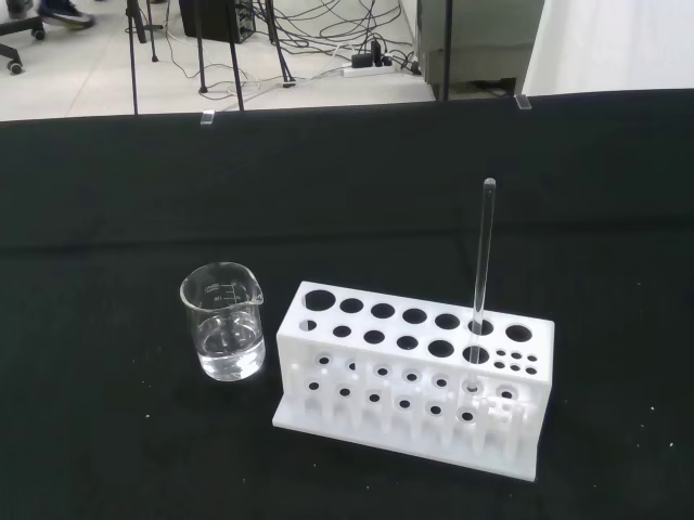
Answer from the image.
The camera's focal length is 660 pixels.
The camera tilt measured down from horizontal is 41 deg.
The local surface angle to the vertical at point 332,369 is 17 deg.
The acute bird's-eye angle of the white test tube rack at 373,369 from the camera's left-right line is 16 deg.
